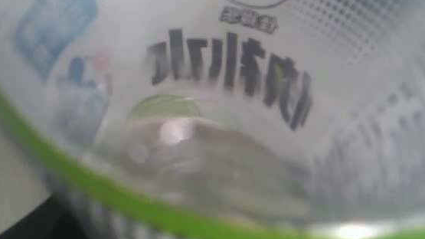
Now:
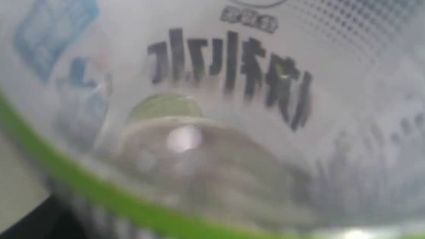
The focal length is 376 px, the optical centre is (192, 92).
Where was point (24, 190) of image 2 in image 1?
[28, 195]
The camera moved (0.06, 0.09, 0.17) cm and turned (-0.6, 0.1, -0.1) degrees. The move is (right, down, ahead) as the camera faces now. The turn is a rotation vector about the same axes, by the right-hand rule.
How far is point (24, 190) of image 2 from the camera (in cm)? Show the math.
Match in image 1: (28, 195)
Lens distortion: small
Without the rotation = (28, 195) rotated by (0.6, -0.1, 0.1) degrees = (28, 191)
Parallax in x = 28 − 24 = 4 px, too small to triangulate
Depth ≈ 15.7 cm
